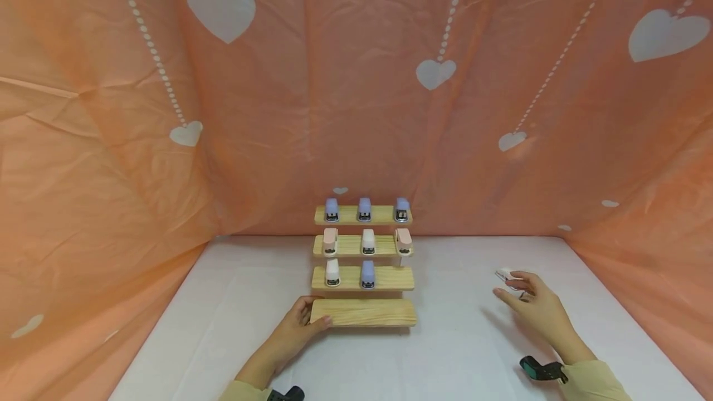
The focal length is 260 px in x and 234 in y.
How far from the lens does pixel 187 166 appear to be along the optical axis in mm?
478

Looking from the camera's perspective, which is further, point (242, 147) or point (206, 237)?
point (206, 237)

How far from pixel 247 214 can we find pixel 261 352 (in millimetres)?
308

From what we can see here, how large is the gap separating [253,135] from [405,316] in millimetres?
464

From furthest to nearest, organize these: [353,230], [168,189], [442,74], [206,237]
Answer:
[206,237] → [353,230] → [168,189] → [442,74]

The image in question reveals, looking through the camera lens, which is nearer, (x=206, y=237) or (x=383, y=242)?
(x=383, y=242)

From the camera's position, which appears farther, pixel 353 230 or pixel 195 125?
pixel 353 230

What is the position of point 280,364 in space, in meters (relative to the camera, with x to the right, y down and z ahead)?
(-0.133, 0.304, 0.436)

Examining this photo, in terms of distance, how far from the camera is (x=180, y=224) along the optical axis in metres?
0.515

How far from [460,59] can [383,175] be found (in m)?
0.247

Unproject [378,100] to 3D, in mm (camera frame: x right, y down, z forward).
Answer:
(27, -167, 400)

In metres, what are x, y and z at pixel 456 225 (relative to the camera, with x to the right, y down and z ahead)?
(0.253, 0.077, 0.697)

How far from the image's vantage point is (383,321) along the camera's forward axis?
49.4 centimetres

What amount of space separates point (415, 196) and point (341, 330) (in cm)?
34.1

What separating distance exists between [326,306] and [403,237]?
21.1 centimetres

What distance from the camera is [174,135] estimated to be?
435mm

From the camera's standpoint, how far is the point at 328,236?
0.507 m

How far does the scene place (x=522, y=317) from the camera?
1.584 feet

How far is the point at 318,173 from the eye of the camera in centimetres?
50.3

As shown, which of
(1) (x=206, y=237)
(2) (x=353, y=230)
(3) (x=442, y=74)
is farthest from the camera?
(1) (x=206, y=237)

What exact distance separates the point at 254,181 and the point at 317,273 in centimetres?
24.1

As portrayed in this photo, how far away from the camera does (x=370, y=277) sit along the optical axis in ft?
1.608

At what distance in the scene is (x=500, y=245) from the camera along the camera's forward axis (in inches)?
28.60
